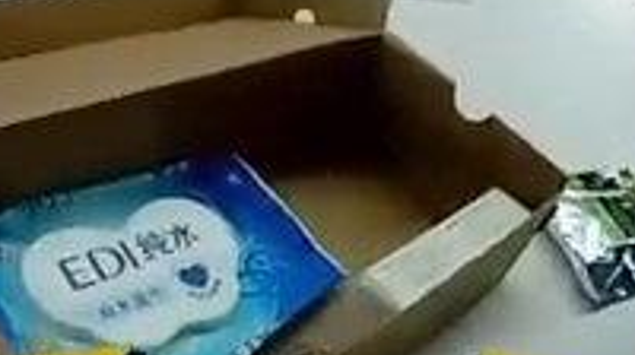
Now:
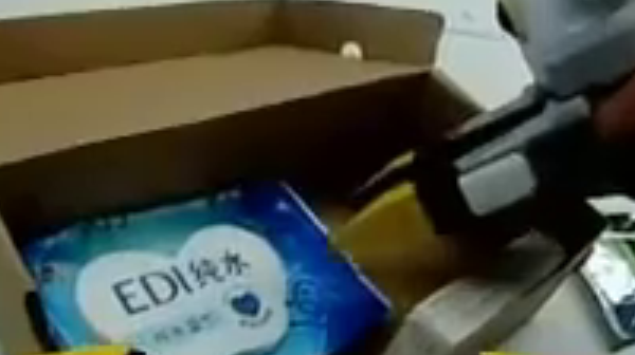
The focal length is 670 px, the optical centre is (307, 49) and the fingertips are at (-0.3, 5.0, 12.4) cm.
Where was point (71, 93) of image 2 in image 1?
[17, 75]
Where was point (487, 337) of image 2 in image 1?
[449, 302]
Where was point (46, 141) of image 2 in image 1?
out of view
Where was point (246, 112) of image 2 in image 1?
[191, 82]
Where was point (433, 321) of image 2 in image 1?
[385, 285]
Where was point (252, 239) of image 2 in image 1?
[201, 210]
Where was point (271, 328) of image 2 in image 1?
[221, 298]
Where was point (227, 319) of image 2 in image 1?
[175, 291]
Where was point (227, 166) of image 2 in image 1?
[176, 139]
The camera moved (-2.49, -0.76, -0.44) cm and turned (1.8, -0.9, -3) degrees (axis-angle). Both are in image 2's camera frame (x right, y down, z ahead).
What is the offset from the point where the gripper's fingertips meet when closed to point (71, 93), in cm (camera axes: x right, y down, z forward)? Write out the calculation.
Same point in image 1: (17, 75)
Lens distortion: too large to triangulate
Estimated depth: about 35.9 cm
Right of the camera: about -13.3 cm
Down from the camera: about 2.5 cm
Offset = (right, down, depth) - fingertips = (-13.3, 2.5, 35.9) - (-0.3, 5.0, 12.4) = (-13.0, -2.5, 23.5) cm
Would closing now pinch that exact spot? no
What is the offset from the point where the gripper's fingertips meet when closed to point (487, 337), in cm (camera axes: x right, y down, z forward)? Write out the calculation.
Same point in image 1: (449, 302)
Lens distortion: too large to triangulate
Estimated depth: about 31.5 cm
Right of the camera: about 9.3 cm
Down from the camera: about 14.9 cm
Offset = (right, down, depth) - fingertips = (9.3, 14.9, 31.5) - (-0.3, 5.0, 12.4) = (9.6, 9.9, 19.1) cm
Would closing now pinch that exact spot? no
